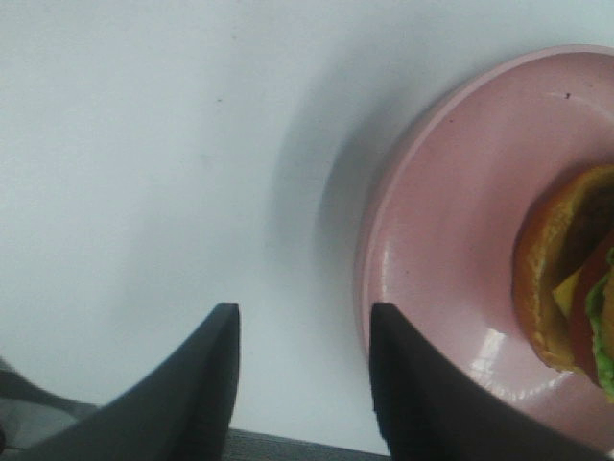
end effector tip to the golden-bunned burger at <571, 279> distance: 13.9 centimeters
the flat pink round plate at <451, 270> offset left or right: 7.3 centimeters to the right
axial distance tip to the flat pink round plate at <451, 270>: 10.6 centimeters
